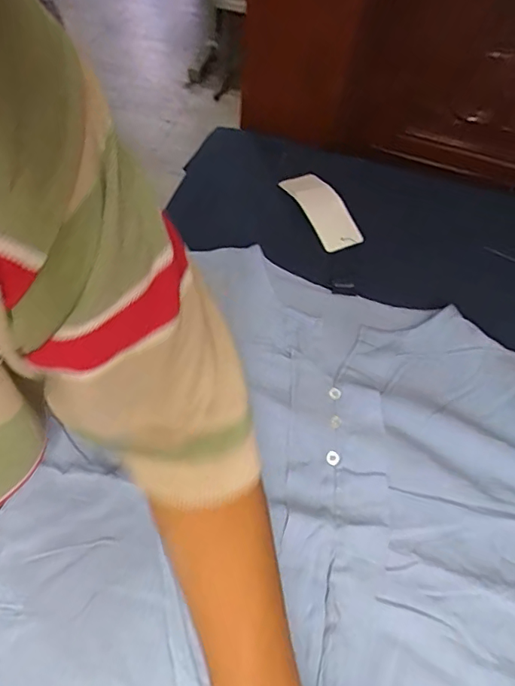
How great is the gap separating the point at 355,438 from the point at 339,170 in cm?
37.6

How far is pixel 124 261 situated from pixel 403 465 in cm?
30.4

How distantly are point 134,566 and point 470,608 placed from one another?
244mm

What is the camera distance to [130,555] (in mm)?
366

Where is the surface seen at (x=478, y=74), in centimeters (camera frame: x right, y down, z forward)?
(24.9, -30.3, 56.8)

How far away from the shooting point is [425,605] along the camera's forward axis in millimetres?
362

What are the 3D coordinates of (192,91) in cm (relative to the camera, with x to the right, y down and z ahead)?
(-32.6, -126.0, 252.8)

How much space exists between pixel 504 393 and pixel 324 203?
281 mm

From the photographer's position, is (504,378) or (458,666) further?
(504,378)

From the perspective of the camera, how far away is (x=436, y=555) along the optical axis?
0.381 metres

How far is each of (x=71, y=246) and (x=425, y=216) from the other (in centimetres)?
54.4

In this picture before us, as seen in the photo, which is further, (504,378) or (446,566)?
(504,378)

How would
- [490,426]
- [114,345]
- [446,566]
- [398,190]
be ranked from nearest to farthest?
[114,345] < [446,566] < [490,426] < [398,190]

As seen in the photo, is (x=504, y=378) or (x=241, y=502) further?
(x=504, y=378)

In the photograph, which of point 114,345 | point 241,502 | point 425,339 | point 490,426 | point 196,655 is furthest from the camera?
point 425,339

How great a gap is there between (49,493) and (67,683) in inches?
4.90

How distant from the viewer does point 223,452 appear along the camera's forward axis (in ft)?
0.893

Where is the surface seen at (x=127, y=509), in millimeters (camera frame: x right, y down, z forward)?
(-98, 126, 381)

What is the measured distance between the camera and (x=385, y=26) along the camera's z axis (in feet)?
1.889

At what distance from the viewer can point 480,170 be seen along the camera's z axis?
0.649m

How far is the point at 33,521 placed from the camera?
0.369 meters

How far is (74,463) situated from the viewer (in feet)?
1.298

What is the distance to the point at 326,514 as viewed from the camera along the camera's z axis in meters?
0.390
